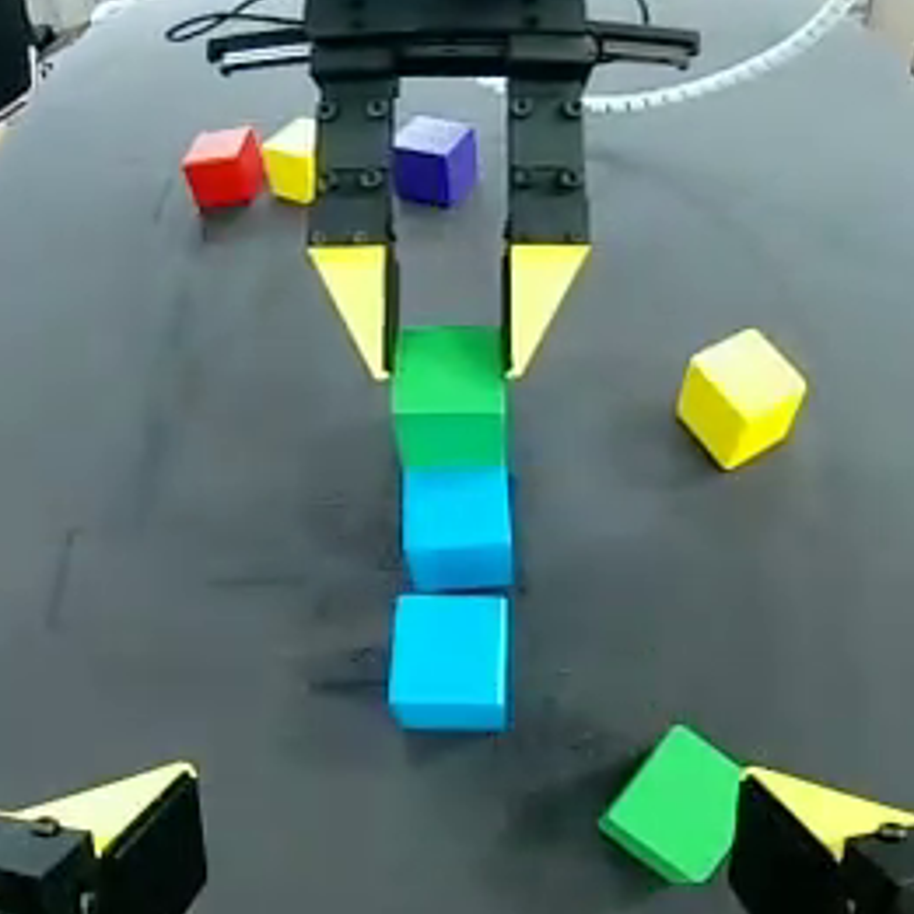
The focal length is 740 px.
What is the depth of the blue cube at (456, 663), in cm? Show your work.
Physical size ≈ 3.0 cm
Edges: (390, 663), (506, 663)
Apparent size = 506 - 390 = 116 px
Depth = focal length · physical size / apparent size = 740 · 3.0 / 116 = 19.1 cm
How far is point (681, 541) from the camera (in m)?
0.234
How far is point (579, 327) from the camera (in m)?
0.283
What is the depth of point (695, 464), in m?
0.249
